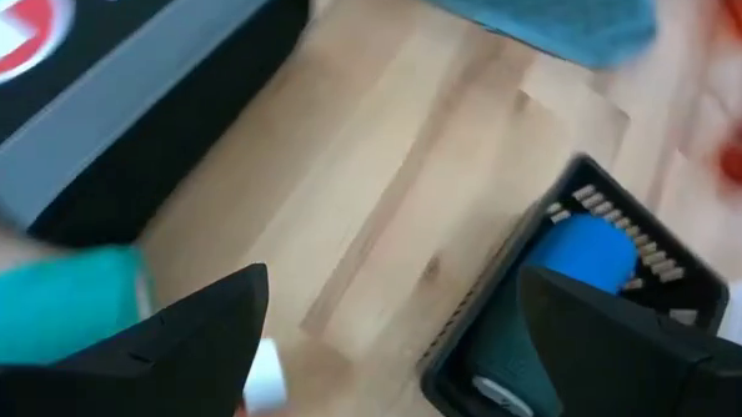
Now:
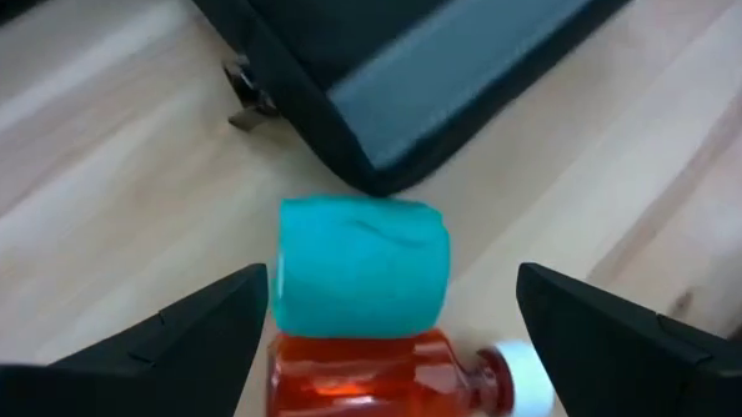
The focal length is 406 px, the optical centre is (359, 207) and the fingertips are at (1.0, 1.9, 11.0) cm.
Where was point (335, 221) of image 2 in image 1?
[19, 287]
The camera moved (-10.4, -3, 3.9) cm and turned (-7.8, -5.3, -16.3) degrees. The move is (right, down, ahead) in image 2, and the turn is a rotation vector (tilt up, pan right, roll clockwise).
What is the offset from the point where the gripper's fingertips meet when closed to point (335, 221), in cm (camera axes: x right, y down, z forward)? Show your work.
Same point in image 1: (19, 287)
Lens distortion: small
With the camera's turn undone = (19, 287) rotated by (7.8, 5.3, 16.3) degrees = (78, 142)
Parallax in x = 78 - 335 = -257 px
Pixels from centre = 78 - 359 = -281 px
Depth = (focal length * move right - pixels from centre * move ahead) / parallax = (406 * (-10.4) - (-281) * 3.9) / (-257) = (-4222.4 - (-1095.9)) / (-257) = -3126.5 / (-257) = 12.2 cm
Right of the camera = (x - centre x) * depth / focal length = (335 - 359) * 12.2 / 406 = -0.7 cm
Down from the camera = (y - centre y) * depth / focal length = (221 - 207) * 12.2 / 406 = 0.4 cm
From the fingertips = (right, down, depth) - fingertips = (-0.7, 0.4, 12.2) - (1.0, 1.9, 11.0) = (-1.7, -1.5, 1.2) cm
Between the fingers? no
